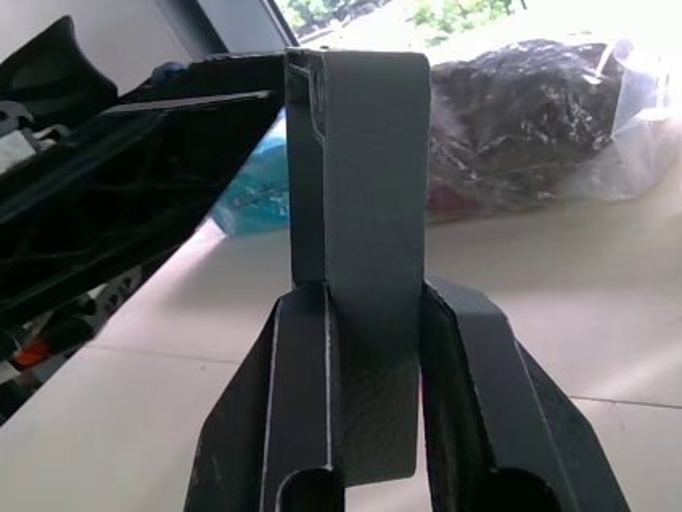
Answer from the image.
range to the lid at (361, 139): 3.7 in
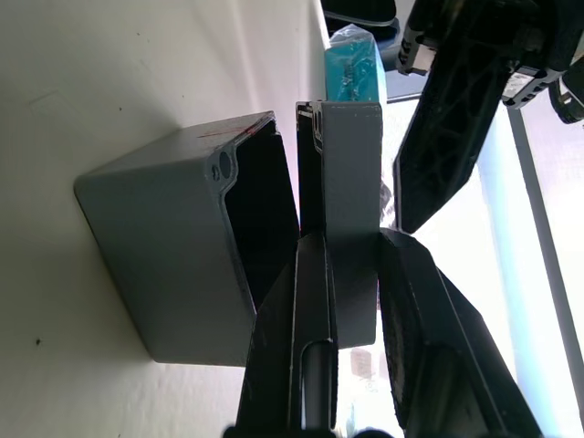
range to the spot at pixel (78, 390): 3.5 in
